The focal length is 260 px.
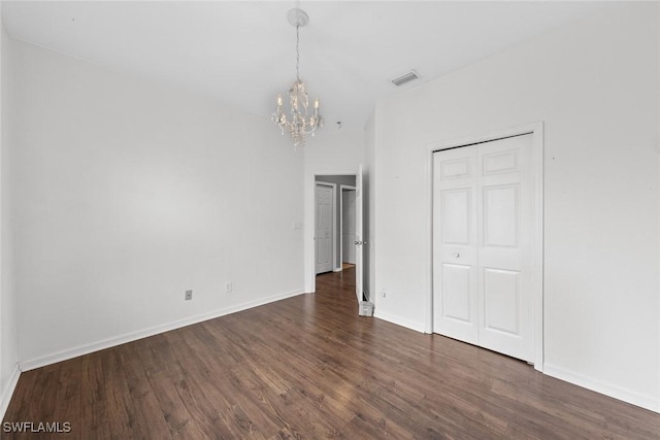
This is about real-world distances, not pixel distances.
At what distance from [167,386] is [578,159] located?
146 inches

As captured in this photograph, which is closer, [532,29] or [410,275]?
[532,29]

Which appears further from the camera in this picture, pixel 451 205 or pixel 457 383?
pixel 451 205

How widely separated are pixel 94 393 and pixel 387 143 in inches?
145

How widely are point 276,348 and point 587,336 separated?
8.63 ft

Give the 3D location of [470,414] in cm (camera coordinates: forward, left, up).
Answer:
(174, -94, -130)

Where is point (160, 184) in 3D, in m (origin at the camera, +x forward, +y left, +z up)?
(3.01, 1.96, 0.41)

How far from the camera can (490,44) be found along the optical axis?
7.66ft

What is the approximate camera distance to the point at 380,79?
294cm

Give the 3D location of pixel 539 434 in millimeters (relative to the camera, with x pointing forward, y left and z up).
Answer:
(1583, -1277, -1305)

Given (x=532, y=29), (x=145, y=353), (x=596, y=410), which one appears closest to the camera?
(x=596, y=410)

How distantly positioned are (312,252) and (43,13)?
12.6ft

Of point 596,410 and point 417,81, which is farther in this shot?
point 417,81

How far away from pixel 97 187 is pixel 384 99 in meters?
3.37

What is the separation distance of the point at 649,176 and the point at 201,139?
422 centimetres

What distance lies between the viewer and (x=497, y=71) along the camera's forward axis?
96.7 inches

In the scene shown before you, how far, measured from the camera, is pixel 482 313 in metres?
2.62

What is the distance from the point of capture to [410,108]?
3.12 metres

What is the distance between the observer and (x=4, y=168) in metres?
2.04

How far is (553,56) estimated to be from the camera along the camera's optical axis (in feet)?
7.09

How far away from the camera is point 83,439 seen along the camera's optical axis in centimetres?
155

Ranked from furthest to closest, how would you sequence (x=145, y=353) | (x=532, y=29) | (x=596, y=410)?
(x=145, y=353)
(x=532, y=29)
(x=596, y=410)

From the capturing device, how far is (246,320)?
10.9 ft
